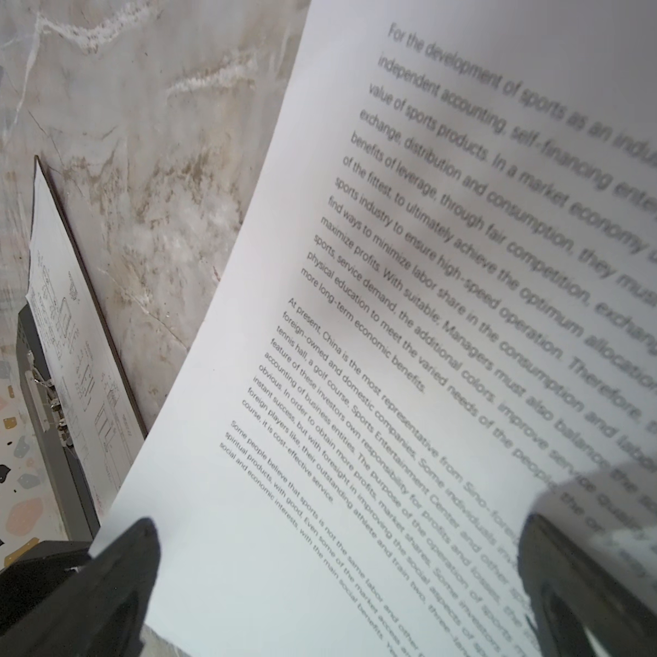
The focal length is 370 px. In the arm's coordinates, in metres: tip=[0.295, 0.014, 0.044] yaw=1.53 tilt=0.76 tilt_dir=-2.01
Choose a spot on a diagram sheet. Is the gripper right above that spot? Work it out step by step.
Diagram sheet: at (74, 352)
Spot straight below the gripper: (405, 475)
Error right in the picture ≈ -0.362 m
Error up in the picture ≈ -0.025 m (as if seen from straight overhead; perspective puts the point's pixel above the landing spot)
Picture right, in the arm's axes = (cos(yaw), sin(yaw)) = (cos(1.53), sin(1.53)) = (0.041, 0.999)
Picture up, in the arm's axes = (-sin(yaw), cos(yaw)) = (-0.999, 0.041)
Move = error right * picture right + error up * picture up = -0.362 * (0.041, 0.999) + (-0.025) * (-0.999, 0.041) = (0.010, -0.363) m
Goal = tip + move = (0.295, 0.014) + (0.010, -0.363) = (0.305, -0.349) m
Distance to move = sqrt(0.010^2 + (-0.363)^2) = 0.363 m
Lined up (within 0.02 m)? 0.363 >= 0.02, so no
